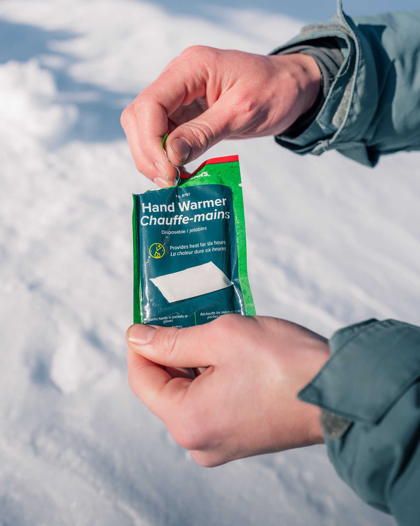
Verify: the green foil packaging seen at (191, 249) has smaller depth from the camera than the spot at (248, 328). nope
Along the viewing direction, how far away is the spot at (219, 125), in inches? That's 13.1 inches.
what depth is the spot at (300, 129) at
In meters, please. Roughly 0.387 meters.
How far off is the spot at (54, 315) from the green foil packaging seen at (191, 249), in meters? approx 0.174 meters
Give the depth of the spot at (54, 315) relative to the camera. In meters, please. I'd estimate 0.418 meters.
